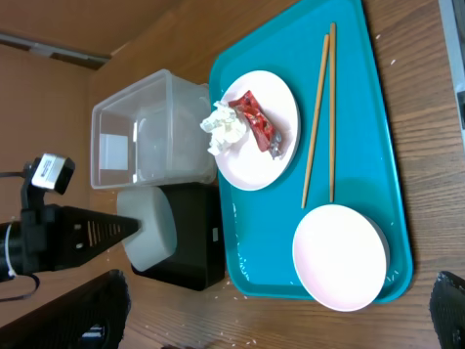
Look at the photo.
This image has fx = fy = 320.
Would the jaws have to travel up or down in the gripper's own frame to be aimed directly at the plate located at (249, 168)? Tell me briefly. It's down in the gripper's frame.
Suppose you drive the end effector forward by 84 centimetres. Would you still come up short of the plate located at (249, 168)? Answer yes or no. No
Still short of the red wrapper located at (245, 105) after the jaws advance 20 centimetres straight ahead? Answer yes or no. Yes
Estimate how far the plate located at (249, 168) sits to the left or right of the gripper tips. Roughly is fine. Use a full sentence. The arm's lateral step to align the jaws with the plate located at (249, 168) is 5 centimetres to the left.
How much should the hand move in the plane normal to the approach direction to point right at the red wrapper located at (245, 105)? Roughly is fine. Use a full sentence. Move the gripper 6 centimetres to the left and 4 centimetres down.
